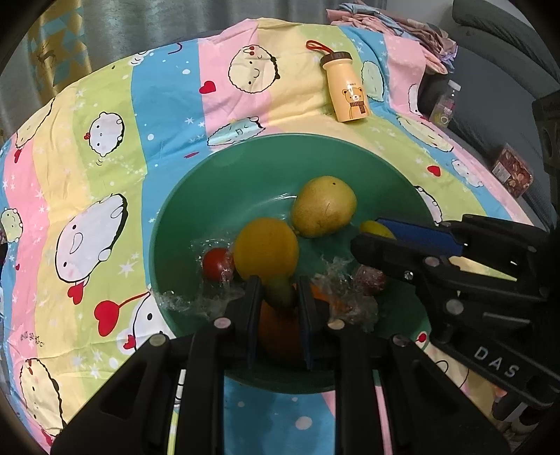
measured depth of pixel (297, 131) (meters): 0.34
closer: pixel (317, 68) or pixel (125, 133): pixel (125, 133)
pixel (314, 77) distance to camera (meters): 0.34
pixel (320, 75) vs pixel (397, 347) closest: pixel (397, 347)
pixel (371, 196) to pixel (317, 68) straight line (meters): 0.31
